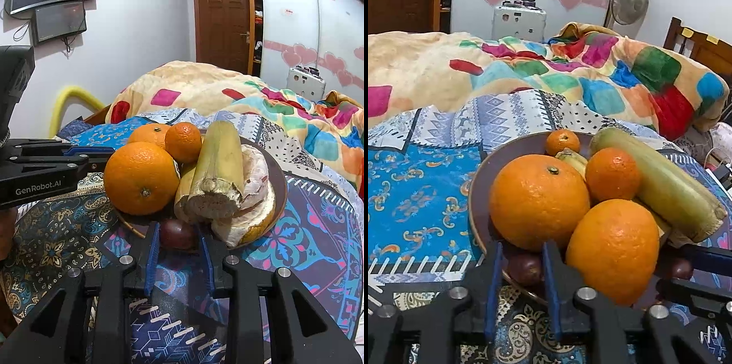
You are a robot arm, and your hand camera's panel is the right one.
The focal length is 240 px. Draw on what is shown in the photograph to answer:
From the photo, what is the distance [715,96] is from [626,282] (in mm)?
677

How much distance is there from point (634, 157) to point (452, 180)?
0.151 metres

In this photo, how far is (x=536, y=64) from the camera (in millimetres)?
602

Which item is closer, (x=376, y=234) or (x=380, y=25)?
(x=376, y=234)

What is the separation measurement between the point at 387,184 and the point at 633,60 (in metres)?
0.761

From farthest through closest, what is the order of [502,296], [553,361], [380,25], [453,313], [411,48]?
1. [380,25]
2. [411,48]
3. [502,296]
4. [553,361]
5. [453,313]

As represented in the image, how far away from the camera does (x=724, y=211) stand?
120 millimetres

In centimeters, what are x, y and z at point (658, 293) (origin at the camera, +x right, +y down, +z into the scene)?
(7.4, 7.3, 13.4)

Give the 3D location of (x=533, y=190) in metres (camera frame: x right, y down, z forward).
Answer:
(-0.009, 0.005, 0.130)

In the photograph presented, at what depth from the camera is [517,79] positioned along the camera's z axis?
40.0 cm

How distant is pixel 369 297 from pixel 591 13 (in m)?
2.332

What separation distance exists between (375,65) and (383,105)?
17.1 centimetres

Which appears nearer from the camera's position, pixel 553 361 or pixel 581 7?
pixel 553 361

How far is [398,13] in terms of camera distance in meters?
1.523

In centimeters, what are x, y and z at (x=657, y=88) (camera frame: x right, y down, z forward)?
(32.9, -27.9, 62.4)

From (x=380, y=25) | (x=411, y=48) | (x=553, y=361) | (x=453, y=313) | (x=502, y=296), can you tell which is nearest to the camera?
(x=453, y=313)

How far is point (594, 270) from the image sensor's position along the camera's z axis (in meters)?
0.102

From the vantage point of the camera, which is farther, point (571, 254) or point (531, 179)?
point (531, 179)

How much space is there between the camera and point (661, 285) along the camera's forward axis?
0.423 ft

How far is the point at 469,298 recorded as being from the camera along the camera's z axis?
7.2 centimetres

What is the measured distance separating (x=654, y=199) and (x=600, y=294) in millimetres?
93

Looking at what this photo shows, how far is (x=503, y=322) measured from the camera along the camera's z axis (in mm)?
125

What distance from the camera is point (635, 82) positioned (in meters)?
0.622
